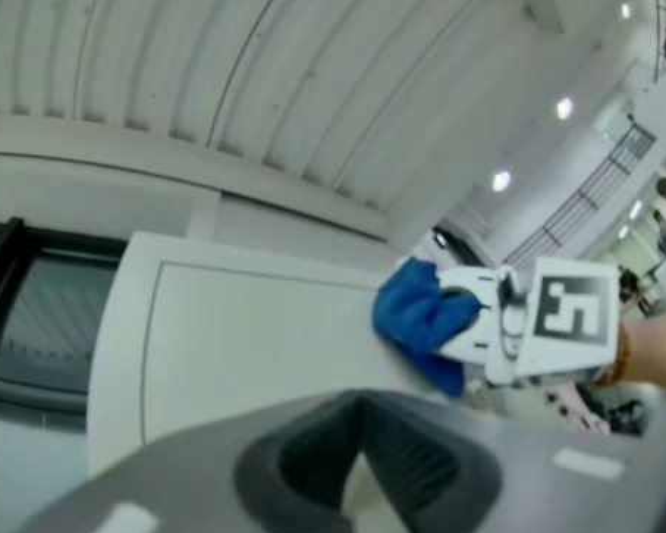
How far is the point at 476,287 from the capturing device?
18.0 centimetres

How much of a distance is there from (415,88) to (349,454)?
58.28 inches

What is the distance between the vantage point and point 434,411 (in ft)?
0.24

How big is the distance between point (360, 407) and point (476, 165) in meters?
1.50

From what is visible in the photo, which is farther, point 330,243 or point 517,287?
point 330,243

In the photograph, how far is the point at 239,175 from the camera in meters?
1.03

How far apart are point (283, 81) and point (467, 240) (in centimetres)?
577.1

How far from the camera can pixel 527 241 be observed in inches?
173.30

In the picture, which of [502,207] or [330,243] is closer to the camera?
[330,243]

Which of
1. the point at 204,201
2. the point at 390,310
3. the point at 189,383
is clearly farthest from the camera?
the point at 204,201

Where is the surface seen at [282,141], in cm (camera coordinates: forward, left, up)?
(109.5, 27.5, 66.0)

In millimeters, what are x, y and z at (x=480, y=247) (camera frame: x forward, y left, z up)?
(5014, -3802, 541)

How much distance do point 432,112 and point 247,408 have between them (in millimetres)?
1561

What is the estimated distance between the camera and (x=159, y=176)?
0.82m

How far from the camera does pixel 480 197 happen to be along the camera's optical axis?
14.289 ft

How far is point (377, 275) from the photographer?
0.29m

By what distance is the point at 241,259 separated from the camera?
0.648ft

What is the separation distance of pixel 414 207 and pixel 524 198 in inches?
207.74

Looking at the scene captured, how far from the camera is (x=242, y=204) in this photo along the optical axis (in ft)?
3.50

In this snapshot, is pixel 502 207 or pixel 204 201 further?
pixel 502 207

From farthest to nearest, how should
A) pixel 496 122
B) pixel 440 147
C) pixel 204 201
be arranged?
pixel 440 147, pixel 496 122, pixel 204 201

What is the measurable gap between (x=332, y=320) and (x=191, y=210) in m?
0.98

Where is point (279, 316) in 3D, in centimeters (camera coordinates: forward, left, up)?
(17.7, 4.4, -4.0)
